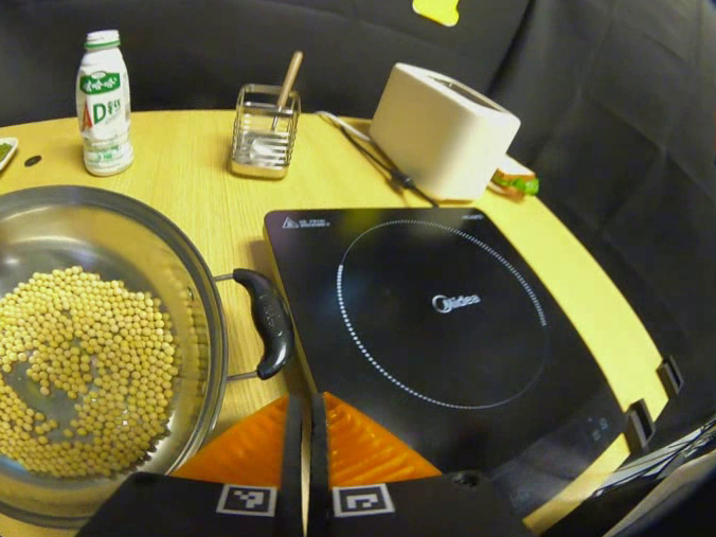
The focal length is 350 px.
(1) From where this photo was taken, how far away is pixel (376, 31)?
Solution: about 58.1 centimeters
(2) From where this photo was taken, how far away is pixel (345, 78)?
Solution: about 65.0 centimeters
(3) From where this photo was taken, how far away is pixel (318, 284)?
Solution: about 22.8 centimeters
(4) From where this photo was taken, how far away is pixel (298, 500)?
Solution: about 6.8 centimeters
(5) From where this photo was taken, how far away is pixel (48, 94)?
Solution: about 33.3 centimeters
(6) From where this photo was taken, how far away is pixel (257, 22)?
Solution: about 46.0 centimeters
